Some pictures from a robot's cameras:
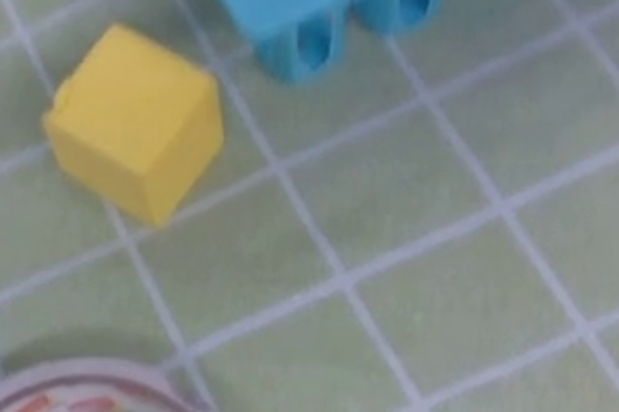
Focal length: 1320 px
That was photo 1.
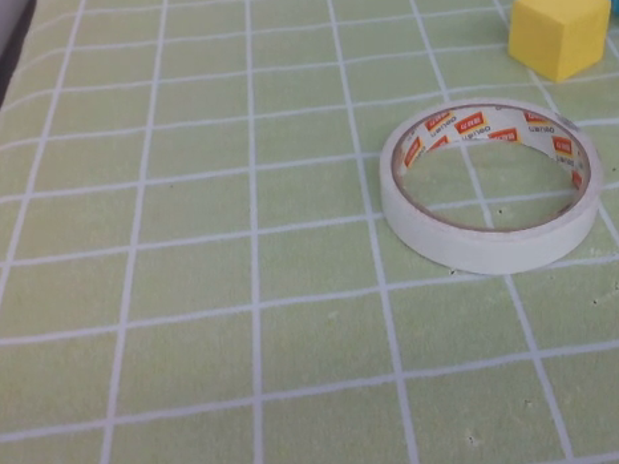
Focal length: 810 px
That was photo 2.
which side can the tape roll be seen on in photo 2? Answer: right
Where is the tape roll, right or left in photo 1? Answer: left
